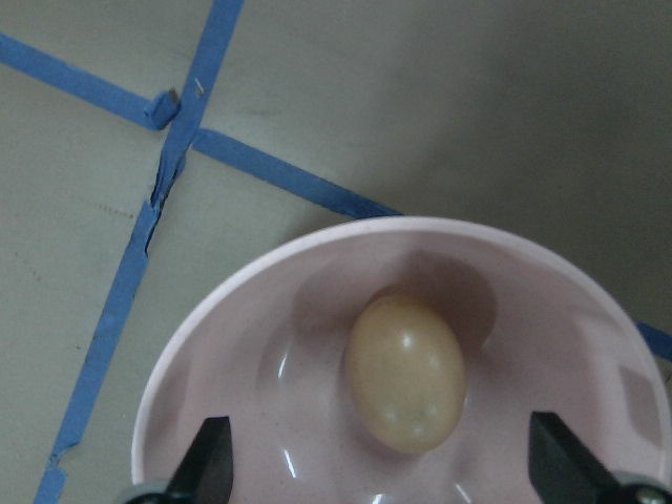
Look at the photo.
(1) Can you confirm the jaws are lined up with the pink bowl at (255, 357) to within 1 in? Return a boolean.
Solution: False
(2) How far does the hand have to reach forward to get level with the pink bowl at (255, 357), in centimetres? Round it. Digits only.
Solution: 2
